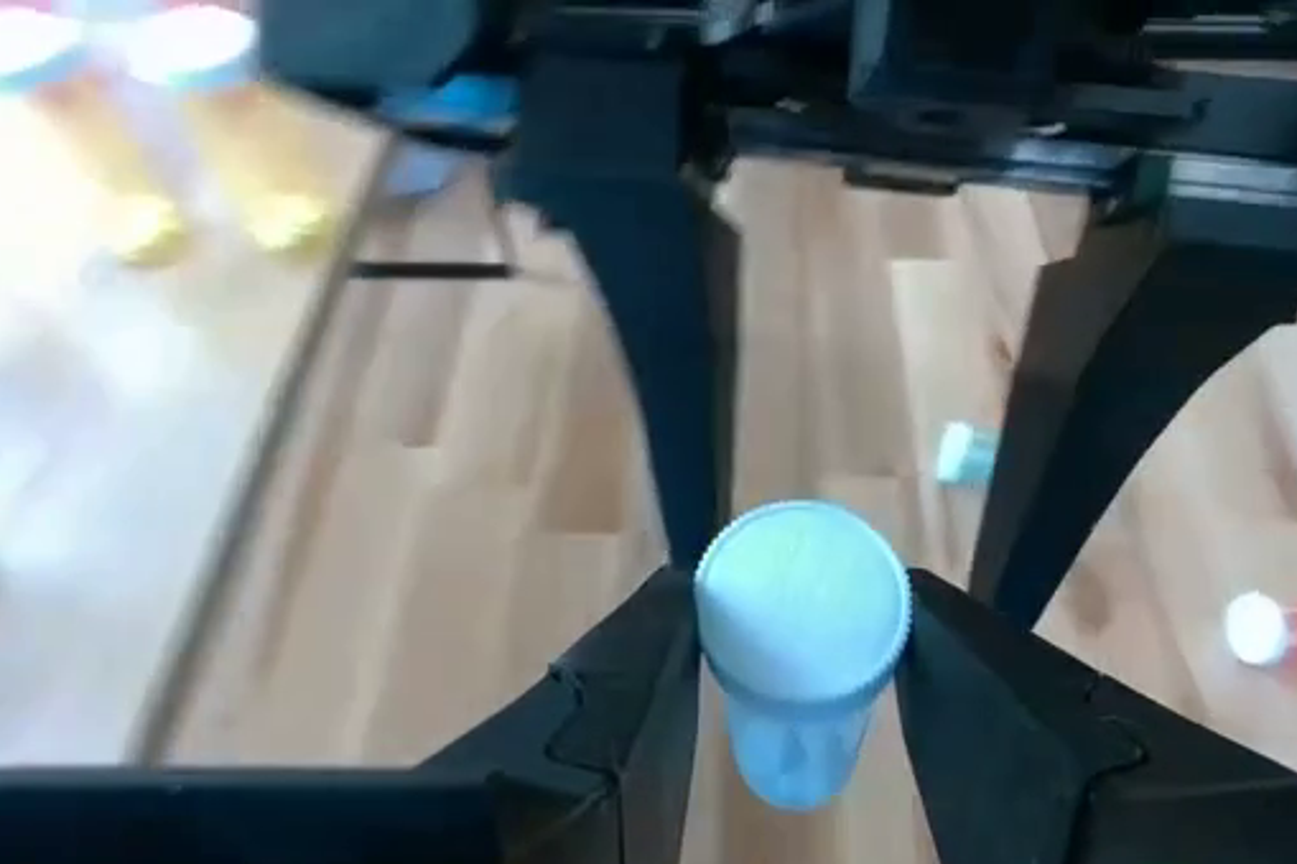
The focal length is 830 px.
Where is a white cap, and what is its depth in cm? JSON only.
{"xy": [798, 577], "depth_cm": 9.8}
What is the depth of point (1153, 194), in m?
0.117
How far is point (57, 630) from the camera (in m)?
0.178
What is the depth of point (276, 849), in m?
0.034
